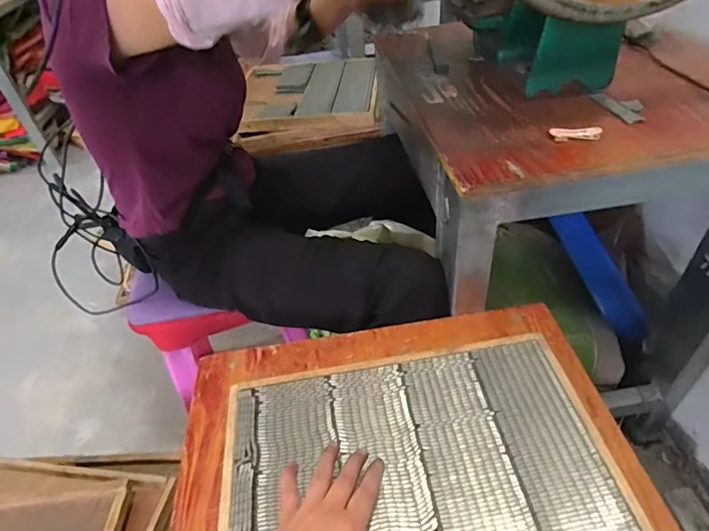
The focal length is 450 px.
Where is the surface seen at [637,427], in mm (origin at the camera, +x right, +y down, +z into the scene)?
(623, 356, 987)

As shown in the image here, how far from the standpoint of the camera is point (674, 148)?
0.517m

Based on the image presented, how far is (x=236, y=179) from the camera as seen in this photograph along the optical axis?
2.499ft

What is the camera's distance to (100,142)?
0.598 metres

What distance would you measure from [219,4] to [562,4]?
352 millimetres

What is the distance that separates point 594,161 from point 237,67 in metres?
0.518

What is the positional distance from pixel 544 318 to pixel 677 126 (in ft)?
0.943

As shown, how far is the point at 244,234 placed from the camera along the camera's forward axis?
0.741 meters

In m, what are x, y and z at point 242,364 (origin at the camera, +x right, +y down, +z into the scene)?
(-0.156, 0.138, 0.622)

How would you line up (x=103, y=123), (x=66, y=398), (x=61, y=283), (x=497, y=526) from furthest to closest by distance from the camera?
1. (x=66, y=398)
2. (x=61, y=283)
3. (x=103, y=123)
4. (x=497, y=526)

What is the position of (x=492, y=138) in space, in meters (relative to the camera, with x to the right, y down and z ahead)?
(0.176, -0.162, 0.572)

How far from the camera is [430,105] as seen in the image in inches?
26.01

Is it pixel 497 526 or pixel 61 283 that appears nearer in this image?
pixel 497 526

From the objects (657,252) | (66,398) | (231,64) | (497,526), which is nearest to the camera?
(497,526)

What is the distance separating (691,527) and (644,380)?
285mm

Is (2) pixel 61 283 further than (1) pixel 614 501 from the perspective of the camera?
Yes

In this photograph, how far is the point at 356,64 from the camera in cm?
126.2

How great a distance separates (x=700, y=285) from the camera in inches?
30.42

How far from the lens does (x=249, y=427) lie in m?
0.521

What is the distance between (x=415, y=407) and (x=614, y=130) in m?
0.414

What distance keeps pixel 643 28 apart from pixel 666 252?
1.376 feet

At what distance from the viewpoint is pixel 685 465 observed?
950 millimetres

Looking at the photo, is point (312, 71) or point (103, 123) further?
point (312, 71)
